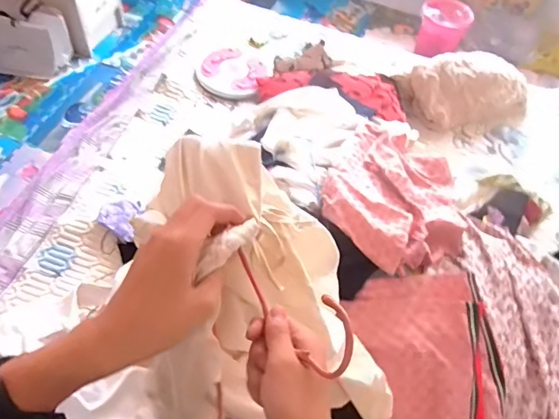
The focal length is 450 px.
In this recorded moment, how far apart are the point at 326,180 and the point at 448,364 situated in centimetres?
43.9

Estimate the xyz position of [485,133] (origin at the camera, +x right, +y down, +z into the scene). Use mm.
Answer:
(685, -253, 1502)

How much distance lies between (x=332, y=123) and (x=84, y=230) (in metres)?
0.696

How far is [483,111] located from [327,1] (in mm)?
1468

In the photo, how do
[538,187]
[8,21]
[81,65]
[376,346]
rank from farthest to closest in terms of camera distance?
1. [81,65]
2. [8,21]
3. [538,187]
4. [376,346]

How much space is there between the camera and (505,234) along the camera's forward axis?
112.0cm

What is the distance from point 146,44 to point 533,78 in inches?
79.56

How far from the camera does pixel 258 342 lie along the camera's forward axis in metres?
0.382

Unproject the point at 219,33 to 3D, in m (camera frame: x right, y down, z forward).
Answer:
(-0.213, -0.619, 1.593)

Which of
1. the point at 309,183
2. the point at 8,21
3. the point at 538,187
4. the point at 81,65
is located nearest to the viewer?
the point at 309,183

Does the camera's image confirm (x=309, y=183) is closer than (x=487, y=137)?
Yes

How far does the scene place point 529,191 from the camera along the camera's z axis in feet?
4.438

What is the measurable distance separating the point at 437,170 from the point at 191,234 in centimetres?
96.0

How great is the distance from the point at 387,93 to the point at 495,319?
743 mm

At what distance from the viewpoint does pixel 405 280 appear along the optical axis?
0.923m

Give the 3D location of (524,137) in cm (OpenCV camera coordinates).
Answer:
(84.5, -24.8, 156.0)

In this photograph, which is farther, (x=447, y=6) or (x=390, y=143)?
(x=447, y=6)

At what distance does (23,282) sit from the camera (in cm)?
106.1

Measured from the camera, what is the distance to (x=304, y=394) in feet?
1.099

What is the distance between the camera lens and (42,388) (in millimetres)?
310

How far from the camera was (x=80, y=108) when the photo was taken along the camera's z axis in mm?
1959

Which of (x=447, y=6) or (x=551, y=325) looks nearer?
(x=551, y=325)

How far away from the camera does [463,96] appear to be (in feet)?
4.904
